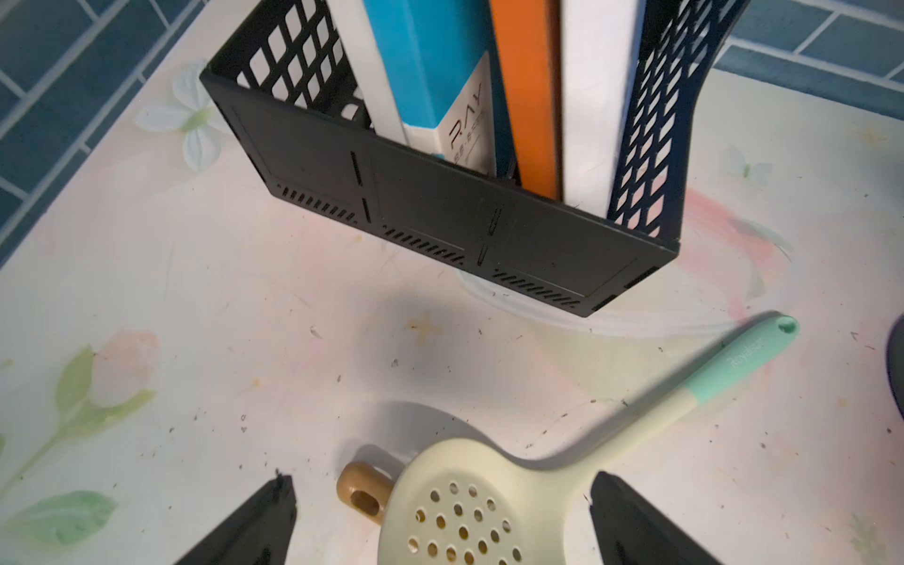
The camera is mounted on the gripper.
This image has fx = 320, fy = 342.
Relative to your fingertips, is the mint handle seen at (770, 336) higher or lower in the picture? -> Higher.
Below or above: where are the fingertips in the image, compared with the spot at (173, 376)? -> Below.
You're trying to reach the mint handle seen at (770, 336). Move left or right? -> Right.
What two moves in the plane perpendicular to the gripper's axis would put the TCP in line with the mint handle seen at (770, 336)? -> Right: 233 mm; down: 33 mm.
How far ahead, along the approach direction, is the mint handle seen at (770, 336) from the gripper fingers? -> 128 mm.
